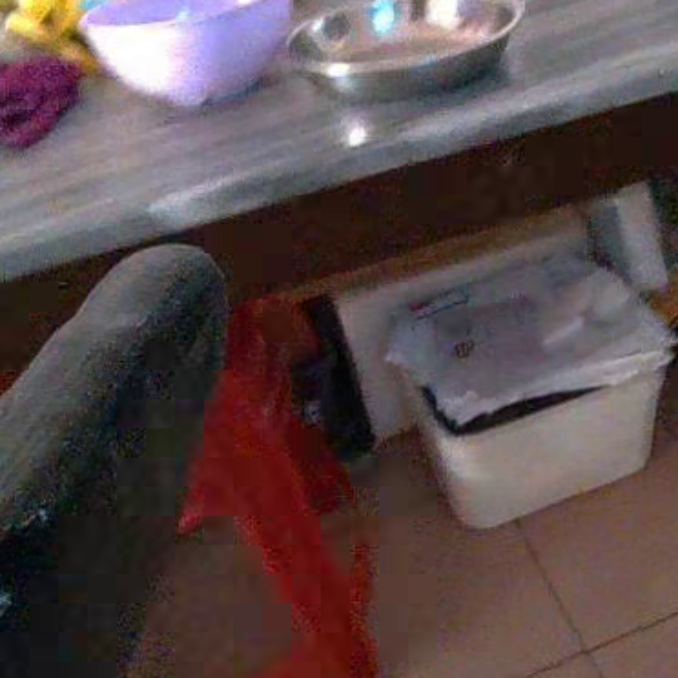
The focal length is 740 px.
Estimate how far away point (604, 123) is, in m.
0.46
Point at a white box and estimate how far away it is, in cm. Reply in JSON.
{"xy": [520, 467], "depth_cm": 93.7}
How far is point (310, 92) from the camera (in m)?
0.47
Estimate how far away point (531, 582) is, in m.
0.92
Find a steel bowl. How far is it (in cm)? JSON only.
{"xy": [390, 48], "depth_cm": 50.4}
